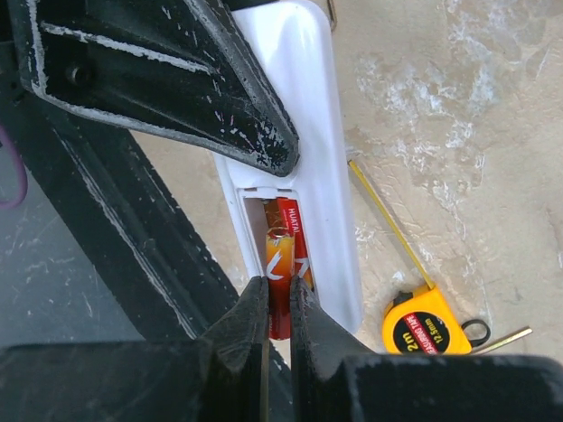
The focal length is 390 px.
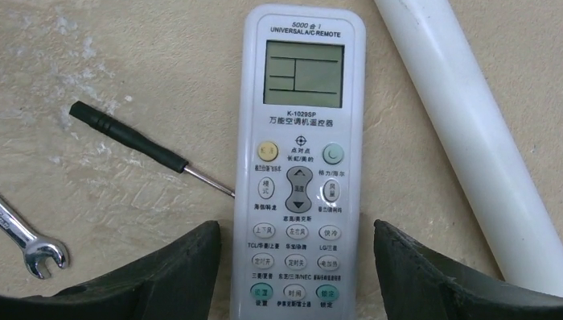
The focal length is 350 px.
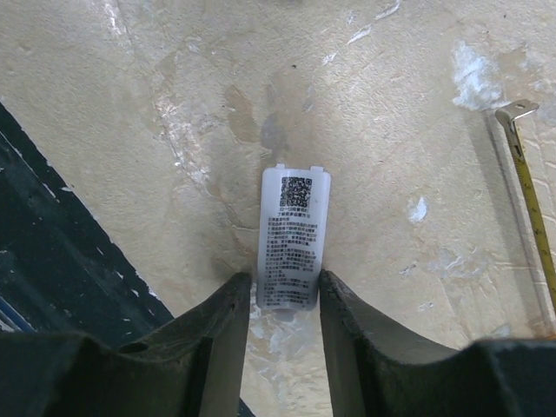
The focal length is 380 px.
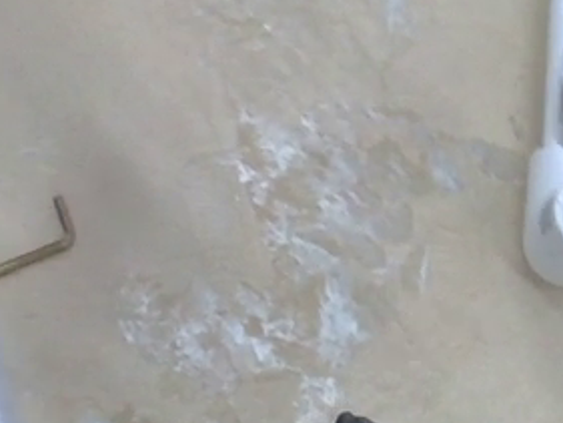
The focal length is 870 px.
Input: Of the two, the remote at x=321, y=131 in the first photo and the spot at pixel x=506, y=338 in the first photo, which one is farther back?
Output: the spot at pixel x=506, y=338 in the first photo
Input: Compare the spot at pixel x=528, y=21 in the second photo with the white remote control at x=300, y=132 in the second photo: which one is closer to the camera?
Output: the white remote control at x=300, y=132 in the second photo
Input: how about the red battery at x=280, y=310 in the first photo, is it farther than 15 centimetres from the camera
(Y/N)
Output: N
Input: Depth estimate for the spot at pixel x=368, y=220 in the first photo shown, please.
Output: 29.9 centimetres
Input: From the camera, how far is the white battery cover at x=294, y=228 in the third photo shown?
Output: 13.8 centimetres
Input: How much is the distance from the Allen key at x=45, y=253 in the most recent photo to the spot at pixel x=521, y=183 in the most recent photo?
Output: 18.9 centimetres
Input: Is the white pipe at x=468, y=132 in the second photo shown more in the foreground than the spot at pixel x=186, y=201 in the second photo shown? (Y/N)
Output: Y
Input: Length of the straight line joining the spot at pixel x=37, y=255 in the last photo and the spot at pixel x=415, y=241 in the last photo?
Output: 15.0 centimetres
